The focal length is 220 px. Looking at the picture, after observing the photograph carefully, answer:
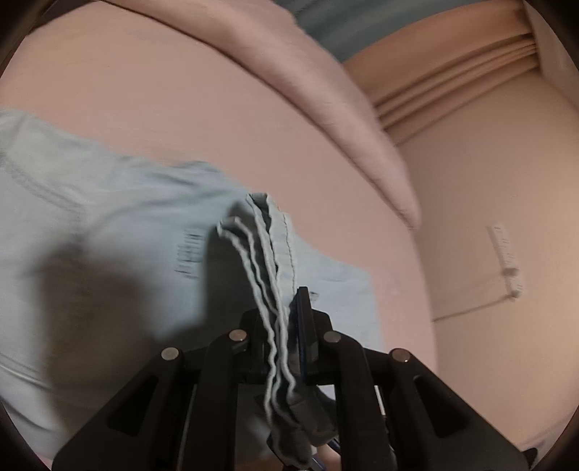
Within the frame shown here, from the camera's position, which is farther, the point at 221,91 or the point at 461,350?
the point at 461,350

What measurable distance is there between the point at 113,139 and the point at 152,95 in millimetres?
85

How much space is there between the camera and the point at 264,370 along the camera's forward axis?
6.9cm

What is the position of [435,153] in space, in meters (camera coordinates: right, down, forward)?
(0.954, -0.579, 1.152)

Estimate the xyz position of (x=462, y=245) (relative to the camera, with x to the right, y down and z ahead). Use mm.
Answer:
(913, 16, 921)

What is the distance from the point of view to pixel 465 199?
944mm

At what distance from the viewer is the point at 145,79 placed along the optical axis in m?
0.166

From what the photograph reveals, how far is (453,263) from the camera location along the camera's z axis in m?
0.940

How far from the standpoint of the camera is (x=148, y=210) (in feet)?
0.431

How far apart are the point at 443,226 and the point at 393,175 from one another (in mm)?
688

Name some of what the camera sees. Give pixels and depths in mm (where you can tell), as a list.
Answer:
- folded pink duvet [326,101]: 423 mm
- pants [268,261]
- pink bed [181,109]: 194 mm
- white power strip [507,261]

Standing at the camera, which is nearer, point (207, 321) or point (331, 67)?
point (207, 321)

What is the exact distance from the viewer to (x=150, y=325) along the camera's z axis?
0.110m

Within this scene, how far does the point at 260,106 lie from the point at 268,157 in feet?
0.402

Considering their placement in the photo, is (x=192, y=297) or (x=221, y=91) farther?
(x=221, y=91)

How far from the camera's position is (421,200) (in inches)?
46.38

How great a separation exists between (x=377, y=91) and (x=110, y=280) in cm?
154.1

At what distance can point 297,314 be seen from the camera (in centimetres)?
9.5
